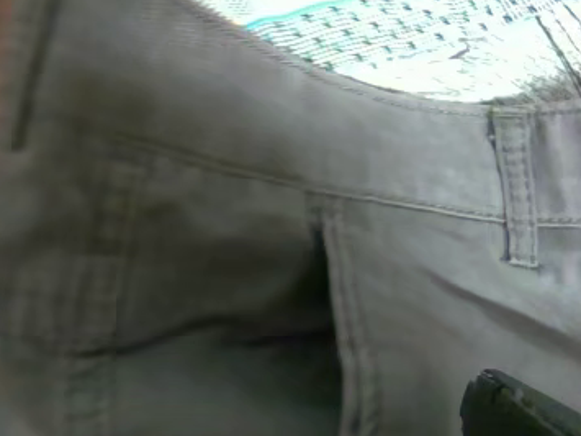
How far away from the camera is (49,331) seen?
0.141m

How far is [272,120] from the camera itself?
6.47 inches

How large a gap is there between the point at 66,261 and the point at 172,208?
0.034m

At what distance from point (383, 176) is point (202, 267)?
0.064 meters

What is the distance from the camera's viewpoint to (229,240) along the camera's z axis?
0.513ft

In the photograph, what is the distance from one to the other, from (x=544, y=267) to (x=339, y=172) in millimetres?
72

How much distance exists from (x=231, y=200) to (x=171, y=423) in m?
0.066

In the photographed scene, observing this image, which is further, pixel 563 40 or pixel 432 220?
pixel 563 40

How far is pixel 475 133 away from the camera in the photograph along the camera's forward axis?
0.185 metres

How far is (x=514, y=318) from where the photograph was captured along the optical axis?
0.173m

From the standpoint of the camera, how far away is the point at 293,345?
6.28 inches

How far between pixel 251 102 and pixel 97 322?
0.260 feet

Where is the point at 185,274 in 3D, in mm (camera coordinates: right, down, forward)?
(-31, 17, 154)

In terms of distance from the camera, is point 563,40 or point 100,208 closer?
point 100,208

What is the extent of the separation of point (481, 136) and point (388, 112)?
0.033 meters

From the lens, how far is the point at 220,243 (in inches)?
6.13

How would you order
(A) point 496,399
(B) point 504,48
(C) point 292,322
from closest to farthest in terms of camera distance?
(A) point 496,399 → (C) point 292,322 → (B) point 504,48

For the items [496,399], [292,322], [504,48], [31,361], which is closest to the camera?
[496,399]

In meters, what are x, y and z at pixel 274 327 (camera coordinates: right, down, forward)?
(-0.005, 0.032, 0.159)

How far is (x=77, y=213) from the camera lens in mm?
145

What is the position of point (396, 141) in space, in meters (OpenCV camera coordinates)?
(0.034, -0.025, 0.177)

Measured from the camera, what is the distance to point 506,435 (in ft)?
0.289

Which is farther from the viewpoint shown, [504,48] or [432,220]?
[504,48]
